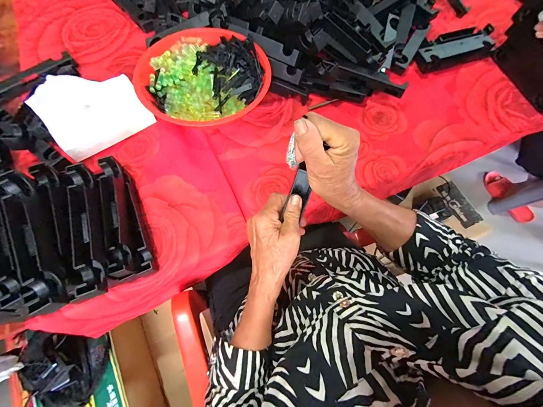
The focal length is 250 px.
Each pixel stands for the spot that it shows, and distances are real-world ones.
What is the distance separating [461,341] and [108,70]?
766 mm

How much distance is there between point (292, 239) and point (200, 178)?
25.1cm

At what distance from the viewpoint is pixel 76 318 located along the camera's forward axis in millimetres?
392

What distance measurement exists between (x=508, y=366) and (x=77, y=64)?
0.85 metres

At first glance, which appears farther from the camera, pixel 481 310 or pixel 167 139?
pixel 167 139

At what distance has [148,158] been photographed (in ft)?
1.56

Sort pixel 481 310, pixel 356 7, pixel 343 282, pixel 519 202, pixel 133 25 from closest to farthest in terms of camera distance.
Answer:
pixel 481 310
pixel 343 282
pixel 356 7
pixel 133 25
pixel 519 202

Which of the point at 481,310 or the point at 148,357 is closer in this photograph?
the point at 481,310

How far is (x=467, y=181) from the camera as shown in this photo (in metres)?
1.09

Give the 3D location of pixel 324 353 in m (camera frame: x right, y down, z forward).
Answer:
(0.048, 0.138, 0.230)

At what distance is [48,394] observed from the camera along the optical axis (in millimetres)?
666

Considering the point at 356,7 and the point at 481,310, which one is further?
the point at 356,7

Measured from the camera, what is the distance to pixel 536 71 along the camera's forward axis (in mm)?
586

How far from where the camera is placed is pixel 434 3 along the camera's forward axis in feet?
2.35

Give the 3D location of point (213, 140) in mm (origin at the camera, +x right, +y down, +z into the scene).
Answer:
(-115, -126, 499)

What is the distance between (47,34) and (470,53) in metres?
1.05

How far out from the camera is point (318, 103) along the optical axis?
567 mm

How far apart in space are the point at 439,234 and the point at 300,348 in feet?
0.73

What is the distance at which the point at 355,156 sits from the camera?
0.824 ft

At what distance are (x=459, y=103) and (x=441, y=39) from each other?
18.0 centimetres

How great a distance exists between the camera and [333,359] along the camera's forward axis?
222 millimetres

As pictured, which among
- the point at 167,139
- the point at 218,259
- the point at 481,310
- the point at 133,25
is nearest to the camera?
the point at 481,310

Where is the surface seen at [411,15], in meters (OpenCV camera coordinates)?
(0.350, -0.470, 0.625)
